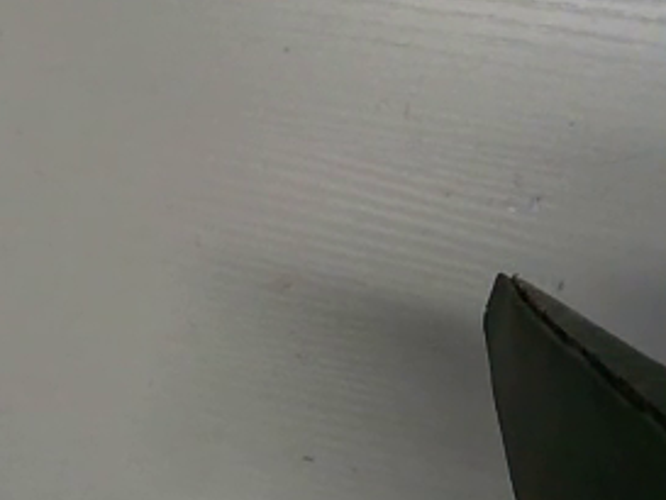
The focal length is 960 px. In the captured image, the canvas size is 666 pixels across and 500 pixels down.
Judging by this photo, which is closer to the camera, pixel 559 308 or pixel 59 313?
pixel 559 308

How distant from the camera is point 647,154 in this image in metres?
0.242

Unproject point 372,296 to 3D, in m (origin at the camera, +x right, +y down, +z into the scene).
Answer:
(0.011, 0.013, 0.272)

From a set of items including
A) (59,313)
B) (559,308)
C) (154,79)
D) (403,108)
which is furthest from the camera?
(59,313)

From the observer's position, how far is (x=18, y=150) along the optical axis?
0.298m

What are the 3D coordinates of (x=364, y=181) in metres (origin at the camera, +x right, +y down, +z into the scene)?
(0.008, -0.019, 0.266)

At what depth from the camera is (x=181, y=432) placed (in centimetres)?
30.0

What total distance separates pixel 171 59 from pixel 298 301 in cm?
8.0

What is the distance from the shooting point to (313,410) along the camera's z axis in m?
0.285

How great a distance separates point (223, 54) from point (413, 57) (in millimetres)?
56

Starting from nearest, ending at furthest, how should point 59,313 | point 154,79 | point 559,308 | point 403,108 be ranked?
point 559,308 < point 403,108 < point 154,79 < point 59,313

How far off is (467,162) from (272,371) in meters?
0.086

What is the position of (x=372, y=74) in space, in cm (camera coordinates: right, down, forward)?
(1.0, -4.8, 25.9)

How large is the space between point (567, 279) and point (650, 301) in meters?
0.021

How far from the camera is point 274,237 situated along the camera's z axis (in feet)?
0.910

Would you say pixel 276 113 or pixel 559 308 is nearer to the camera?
pixel 559 308

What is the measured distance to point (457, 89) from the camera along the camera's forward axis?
25.3 centimetres

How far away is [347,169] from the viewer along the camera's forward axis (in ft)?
0.874

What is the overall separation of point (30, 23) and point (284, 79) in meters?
0.086

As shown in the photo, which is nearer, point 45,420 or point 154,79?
point 154,79

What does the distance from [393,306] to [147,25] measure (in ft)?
0.357

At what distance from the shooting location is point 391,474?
281 millimetres

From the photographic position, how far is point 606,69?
241 mm
